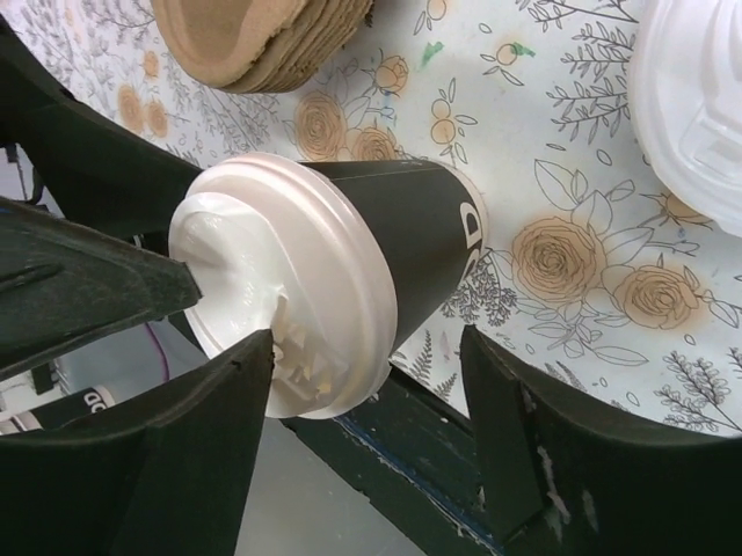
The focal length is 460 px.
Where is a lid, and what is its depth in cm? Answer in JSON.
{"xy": [279, 251], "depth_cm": 12.6}
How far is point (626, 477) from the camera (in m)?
0.054
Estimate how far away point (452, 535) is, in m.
0.296
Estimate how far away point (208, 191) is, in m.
0.139
